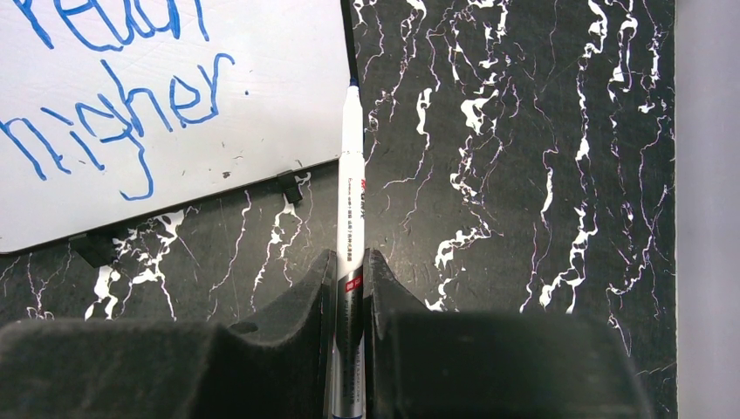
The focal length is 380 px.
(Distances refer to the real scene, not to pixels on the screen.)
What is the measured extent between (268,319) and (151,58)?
0.713ft

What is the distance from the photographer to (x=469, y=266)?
353mm

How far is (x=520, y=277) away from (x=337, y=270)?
10.85 inches

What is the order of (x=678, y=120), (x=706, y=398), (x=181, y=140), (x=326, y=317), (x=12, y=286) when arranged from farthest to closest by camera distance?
(x=678, y=120) > (x=706, y=398) > (x=12, y=286) > (x=181, y=140) > (x=326, y=317)

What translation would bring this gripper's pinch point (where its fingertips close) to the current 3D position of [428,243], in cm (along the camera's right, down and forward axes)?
(6.1, 1.0, 20.3)

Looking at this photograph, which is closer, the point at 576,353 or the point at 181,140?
the point at 576,353

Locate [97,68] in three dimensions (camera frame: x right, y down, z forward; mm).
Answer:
(-162, -86, 222)

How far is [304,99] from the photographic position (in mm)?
275

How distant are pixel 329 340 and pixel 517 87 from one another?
0.379m

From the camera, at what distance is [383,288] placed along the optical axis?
102mm

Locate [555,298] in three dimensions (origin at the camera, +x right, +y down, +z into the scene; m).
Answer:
(0.176, 0.081, 0.359)

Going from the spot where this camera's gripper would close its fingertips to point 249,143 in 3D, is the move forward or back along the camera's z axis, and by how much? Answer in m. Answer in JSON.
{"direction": "forward", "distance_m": 0.136}

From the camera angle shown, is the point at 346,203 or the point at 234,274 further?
the point at 234,274

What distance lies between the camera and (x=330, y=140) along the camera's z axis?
0.304m

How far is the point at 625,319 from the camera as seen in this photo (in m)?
0.365

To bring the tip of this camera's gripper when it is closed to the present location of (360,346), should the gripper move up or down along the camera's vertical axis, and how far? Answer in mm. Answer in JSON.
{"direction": "down", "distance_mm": 26}

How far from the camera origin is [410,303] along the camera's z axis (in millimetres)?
91

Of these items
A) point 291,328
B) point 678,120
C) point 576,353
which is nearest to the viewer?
point 576,353

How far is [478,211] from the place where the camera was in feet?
1.201

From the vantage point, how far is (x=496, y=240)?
14.26 inches

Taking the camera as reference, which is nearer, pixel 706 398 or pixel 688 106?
pixel 706 398

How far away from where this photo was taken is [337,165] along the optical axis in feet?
1.160

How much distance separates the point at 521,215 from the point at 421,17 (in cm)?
23.4

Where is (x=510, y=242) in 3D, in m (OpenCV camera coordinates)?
(0.135, 0.028, 0.364)

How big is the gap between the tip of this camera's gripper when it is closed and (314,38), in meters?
0.168

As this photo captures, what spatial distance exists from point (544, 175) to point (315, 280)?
0.341 metres

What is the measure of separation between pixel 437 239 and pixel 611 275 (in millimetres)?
181
